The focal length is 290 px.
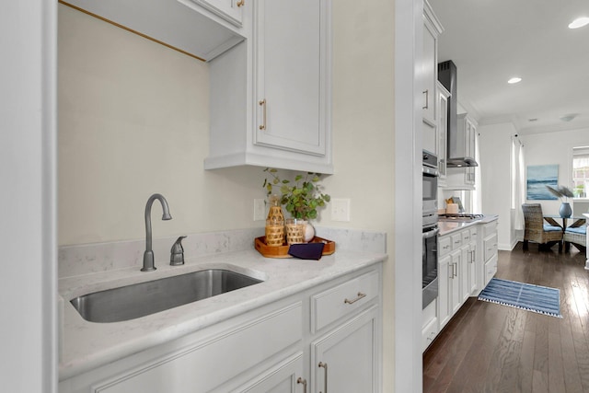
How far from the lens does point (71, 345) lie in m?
0.60

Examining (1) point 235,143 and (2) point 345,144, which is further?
(2) point 345,144

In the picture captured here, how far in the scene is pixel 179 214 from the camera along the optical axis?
1.34 m

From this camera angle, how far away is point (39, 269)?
15.6 inches

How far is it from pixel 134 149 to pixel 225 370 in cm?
91

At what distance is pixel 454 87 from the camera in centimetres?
377

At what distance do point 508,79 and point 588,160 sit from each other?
4577 mm

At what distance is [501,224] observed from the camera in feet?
20.2

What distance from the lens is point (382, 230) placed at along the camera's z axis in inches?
58.2

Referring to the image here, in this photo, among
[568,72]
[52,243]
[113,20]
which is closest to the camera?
[52,243]

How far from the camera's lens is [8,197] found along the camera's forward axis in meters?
0.38

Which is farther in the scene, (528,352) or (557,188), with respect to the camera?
(557,188)

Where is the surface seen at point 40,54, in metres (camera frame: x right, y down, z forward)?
(-0.35, -0.19, 0.40)

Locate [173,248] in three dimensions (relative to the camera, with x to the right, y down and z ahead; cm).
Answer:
(-51, 22, 123)

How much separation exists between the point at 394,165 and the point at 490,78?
4.09 meters

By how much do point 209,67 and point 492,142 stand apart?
6.85m

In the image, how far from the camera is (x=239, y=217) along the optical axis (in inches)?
62.9

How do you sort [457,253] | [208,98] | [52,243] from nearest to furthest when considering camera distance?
1. [52,243]
2. [208,98]
3. [457,253]

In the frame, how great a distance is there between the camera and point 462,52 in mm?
3508

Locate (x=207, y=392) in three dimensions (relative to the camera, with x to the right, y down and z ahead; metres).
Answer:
(-0.22, 0.50, 0.75)

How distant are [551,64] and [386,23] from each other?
12.9 ft

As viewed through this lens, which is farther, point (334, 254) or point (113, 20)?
point (334, 254)

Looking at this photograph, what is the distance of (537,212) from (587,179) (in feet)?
7.63
